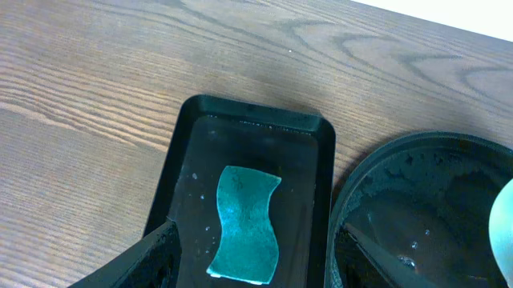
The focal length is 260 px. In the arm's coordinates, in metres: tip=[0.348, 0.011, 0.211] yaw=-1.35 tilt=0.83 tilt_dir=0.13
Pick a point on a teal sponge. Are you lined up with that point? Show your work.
Teal sponge: at (244, 224)
Where the gripper would land if lowered vertically: (239, 242)
Gap right in the picture ≈ 0.005 m
Gap up in the picture ≈ 0.017 m
Picture right, in the arm's axes = (cos(yaw), sin(yaw)) = (cos(-1.35), sin(-1.35)) = (0.219, -0.976)
Picture up, in the arm's axes = (-sin(yaw), cos(yaw)) = (0.976, 0.219)
Move = gap right · picture right + gap up · picture up = 0.005 · (0.219, -0.976) + 0.017 · (0.976, 0.219) = (0.018, -0.001) m
New position = tip + move = (0.348, 0.011) + (0.018, -0.001) = (0.366, 0.010) m
Distance to move = √(0.018² + (-0.001)²) = 0.018 m
Lined up (within 0.02 m)? 0.018 < 0.02, so yes
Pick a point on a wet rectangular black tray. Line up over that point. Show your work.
Wet rectangular black tray: at (188, 152)
Where the gripper would land if lowered vertically: (239, 242)
Gap right in the picture ≈ -0.066 m
Gap up in the picture ≈ 0.106 m
Picture right, in the arm's axes = (cos(yaw), sin(yaw)) = (cos(-1.35), sin(-1.35)) = (0.219, -0.976)
Picture up, in the arm's axes = (-sin(yaw), cos(yaw)) = (0.976, 0.219)
Move = gap right · picture right + gap up · picture up = -0.066 · (0.219, -0.976) + 0.106 · (0.976, 0.219) = (0.089, 0.088) m
New position = tip + move = (0.348, 0.011) + (0.089, 0.088) = (0.437, 0.099) m
Distance to move = √(0.089² + 0.088²) = 0.125 m
Lined up already (within 0.02 m)? 0.125 ≥ 0.02, so no
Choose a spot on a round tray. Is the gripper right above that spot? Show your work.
Round tray: at (377, 171)
Where the gripper would land if lowered vertically: (239, 242)
Gap right in the picture ≈ 0.175 m
Gap up in the picture ≈ 0.087 m
Picture right, in the arm's axes = (cos(yaw), sin(yaw)) = (cos(-1.35), sin(-1.35)) = (0.219, -0.976)
Picture up, in the arm's axes = (-sin(yaw), cos(yaw)) = (0.976, 0.219)
Move = gap right · picture right + gap up · picture up = 0.175 · (0.219, -0.976) + 0.087 · (0.976, 0.219) = (0.123, -0.152) m
New position = tip + move = (0.348, 0.011) + (0.123, -0.152) = (0.471, -0.141) m
Distance to move = √(0.123² + (-0.152)²) = 0.196 m
Lined up (within 0.02 m)? 0.196 ≥ 0.02, so no
